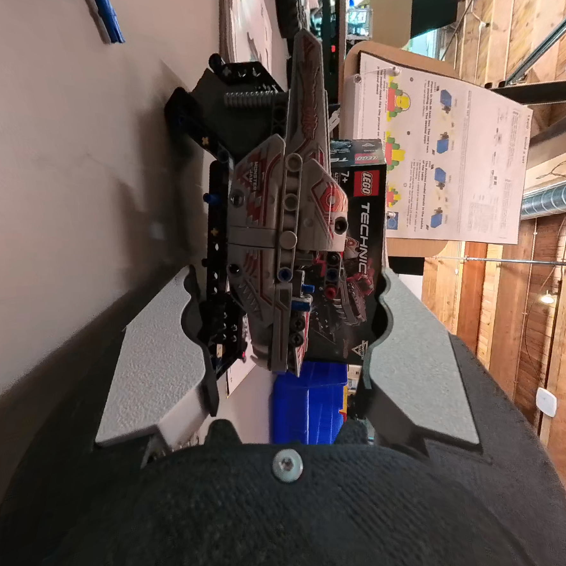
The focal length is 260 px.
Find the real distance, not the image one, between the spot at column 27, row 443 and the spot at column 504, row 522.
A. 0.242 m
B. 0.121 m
B

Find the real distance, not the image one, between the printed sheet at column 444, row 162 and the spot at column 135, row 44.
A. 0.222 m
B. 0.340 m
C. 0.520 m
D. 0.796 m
C

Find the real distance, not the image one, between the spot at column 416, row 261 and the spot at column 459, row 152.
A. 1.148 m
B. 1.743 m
A

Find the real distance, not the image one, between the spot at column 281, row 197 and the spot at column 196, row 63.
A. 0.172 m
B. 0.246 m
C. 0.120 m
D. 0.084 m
C

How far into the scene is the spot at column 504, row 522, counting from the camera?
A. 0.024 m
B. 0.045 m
B

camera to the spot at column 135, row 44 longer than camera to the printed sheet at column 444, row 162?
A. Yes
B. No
B

